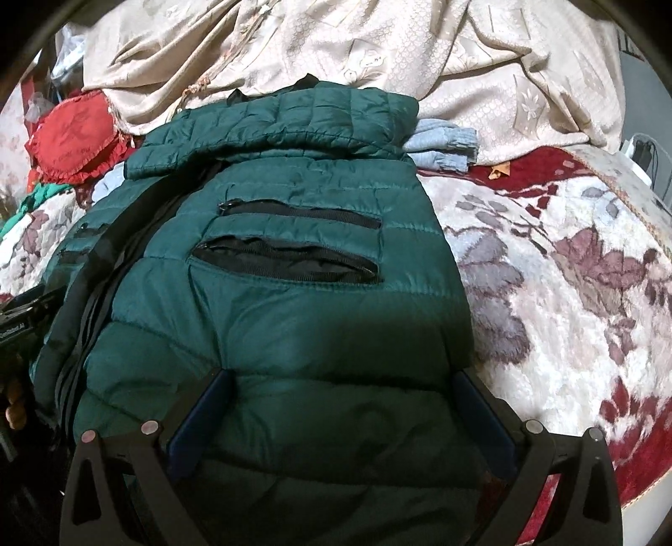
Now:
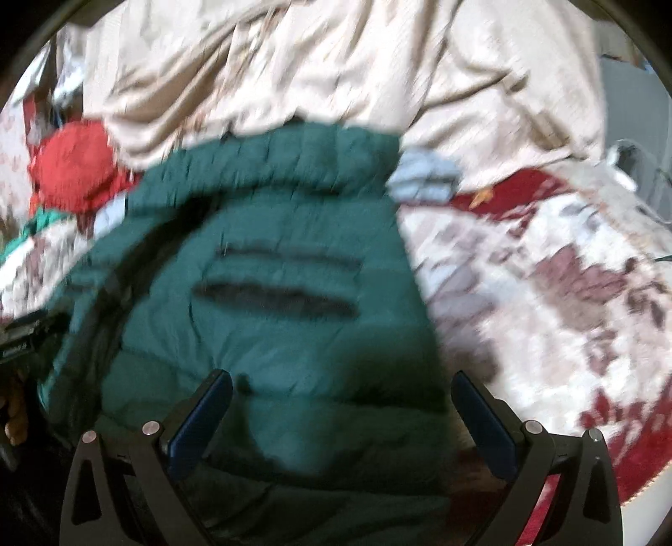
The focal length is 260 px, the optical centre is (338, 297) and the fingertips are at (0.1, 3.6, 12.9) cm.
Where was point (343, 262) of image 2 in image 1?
[362, 221]
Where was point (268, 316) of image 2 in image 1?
[277, 281]
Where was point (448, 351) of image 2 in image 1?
[475, 325]
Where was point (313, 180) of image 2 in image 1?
[327, 139]
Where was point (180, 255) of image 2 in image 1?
[178, 214]
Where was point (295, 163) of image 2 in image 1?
[308, 122]
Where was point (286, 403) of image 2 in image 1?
[299, 385]
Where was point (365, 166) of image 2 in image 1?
[382, 126]
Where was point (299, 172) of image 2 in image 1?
[311, 131]
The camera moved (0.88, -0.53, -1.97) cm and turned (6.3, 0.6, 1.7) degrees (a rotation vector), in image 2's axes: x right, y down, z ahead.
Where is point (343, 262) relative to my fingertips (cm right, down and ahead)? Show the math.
Match in image 1: (362, 221)
Lens distortion: small
Without the rotation = (362, 221) rotated by (-6.3, -0.6, -1.7) degrees = (357, 251)
Shift in x = 357 - 343 = 14 px
Pixels from centre = 357 - 338 = 19 px
Depth = (focal length · move right - pixels from centre · move ahead) / shift = (260 · 0.88 - 19 · (-1.97)) / 14 = (228.8 - (-37.43)) / 14 = 266.23 / 14 = 19.0 cm
Right of the camera = (x - centre x) · depth / focal length = (343 - 338) · 19.0 / 260 = 0.4 cm
Down from the camera = (y - centre y) · depth / focal length = (262 - 297) · 19.0 / 260 = -2.6 cm
From the fingertips = (right, down, depth) - fingertips = (0.4, -2.6, 19.0) - (0.1, 3.6, 12.9) = (0.3, -6.2, 6.1) cm
Would the fingertips close on that exact spot? no
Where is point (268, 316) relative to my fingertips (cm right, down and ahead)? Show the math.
Match in image 1: (277, 281)
Lens distortion: small
Without the rotation = (277, 281) rotated by (-6.3, -0.6, -1.7) degrees = (274, 311)
Shift in x = 274 - 268 = 6 px, too small to triangulate
Depth ≈ 15.0 cm
Right of the camera ≈ -4.2 cm
Down from the camera ≈ 1.1 cm
From the fingertips = (right, down, depth) - fingertips = (-4.2, 1.1, 15.0) - (0.1, 3.6, 12.9) = (-4.3, -2.5, 2.1) cm
Would the fingertips close on that exact spot? no
